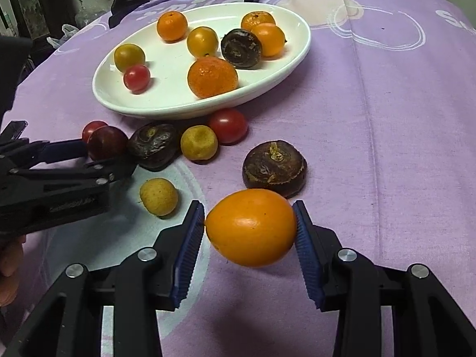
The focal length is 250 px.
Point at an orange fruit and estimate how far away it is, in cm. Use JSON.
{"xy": [251, 227], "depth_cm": 9.7}
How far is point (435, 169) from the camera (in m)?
0.152
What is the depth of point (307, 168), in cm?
16.4
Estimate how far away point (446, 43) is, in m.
0.256
